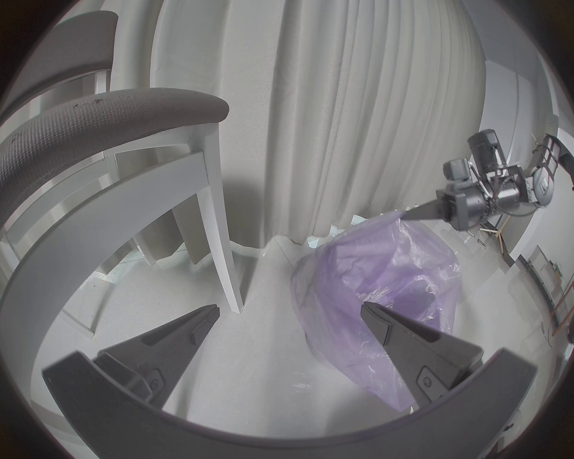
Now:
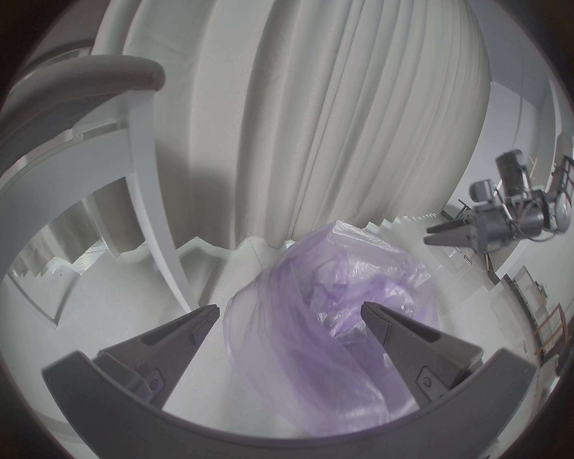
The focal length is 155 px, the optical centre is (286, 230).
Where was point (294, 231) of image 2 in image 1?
[315, 228]
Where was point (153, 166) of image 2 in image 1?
[220, 181]
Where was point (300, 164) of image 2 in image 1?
[318, 167]
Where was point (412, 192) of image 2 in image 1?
[419, 181]
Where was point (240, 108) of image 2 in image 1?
[265, 125]
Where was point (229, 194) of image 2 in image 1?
[259, 199]
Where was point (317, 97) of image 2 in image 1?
[327, 109]
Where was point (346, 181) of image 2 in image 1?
[358, 178]
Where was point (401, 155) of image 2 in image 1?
[405, 149]
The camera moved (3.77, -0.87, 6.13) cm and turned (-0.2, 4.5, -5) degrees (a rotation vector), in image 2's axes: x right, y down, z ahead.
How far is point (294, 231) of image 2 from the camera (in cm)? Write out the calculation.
Same point in image 1: (315, 228)
Lens distortion: small
With the camera's turn undone = (315, 228) rotated by (0.2, -4.5, 5) degrees = (303, 229)
Shift in x = 303 - 294 = 9 px, too small to triangulate
Estimated depth: about 55.8 cm
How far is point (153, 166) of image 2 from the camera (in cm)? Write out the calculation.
Same point in image 1: (220, 181)
Lens distortion: too large to triangulate
Estimated depth: about 11.6 cm
